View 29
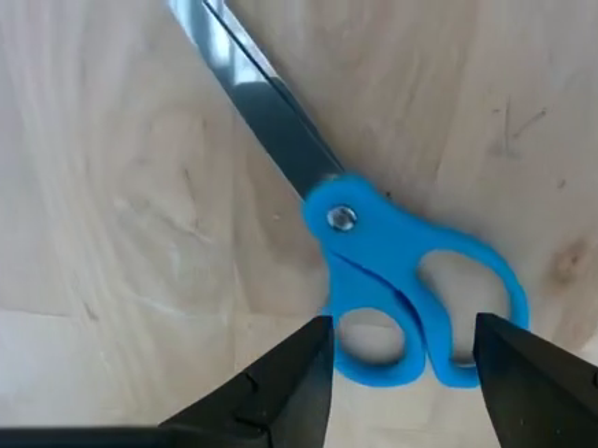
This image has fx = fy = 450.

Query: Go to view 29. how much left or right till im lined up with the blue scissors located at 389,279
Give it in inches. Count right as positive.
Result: -0.1
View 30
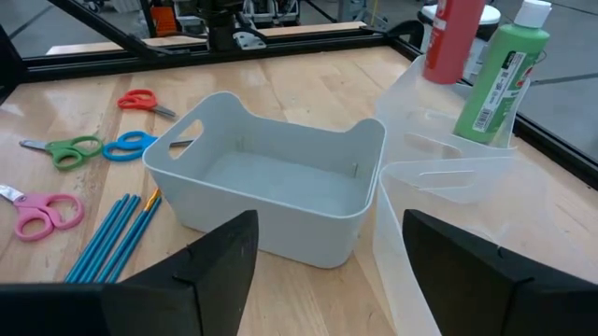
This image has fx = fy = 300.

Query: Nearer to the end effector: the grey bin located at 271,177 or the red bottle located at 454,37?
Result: grey bin
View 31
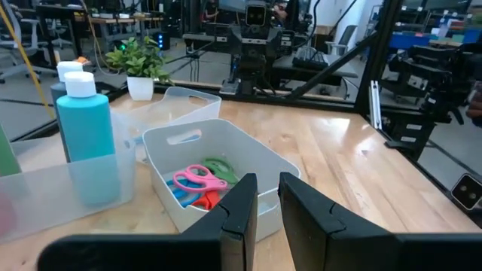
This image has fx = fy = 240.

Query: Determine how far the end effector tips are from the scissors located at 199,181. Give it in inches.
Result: 10.0
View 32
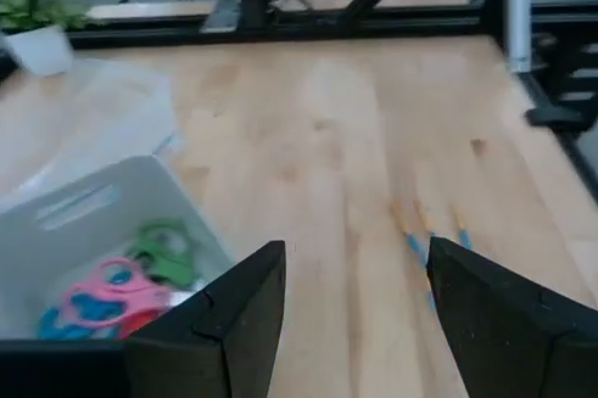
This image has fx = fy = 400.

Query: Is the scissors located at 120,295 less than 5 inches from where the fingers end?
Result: No
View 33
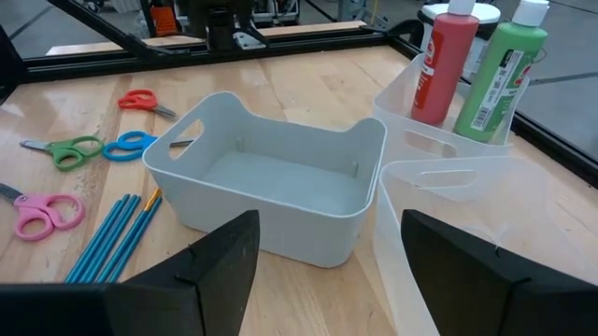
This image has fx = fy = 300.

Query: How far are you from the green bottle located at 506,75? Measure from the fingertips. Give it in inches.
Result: 13.4
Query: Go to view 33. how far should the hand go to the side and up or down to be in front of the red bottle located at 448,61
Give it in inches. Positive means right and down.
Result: (6.7, -2.0)
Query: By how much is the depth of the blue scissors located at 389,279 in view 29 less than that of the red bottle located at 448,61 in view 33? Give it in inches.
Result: 10.1
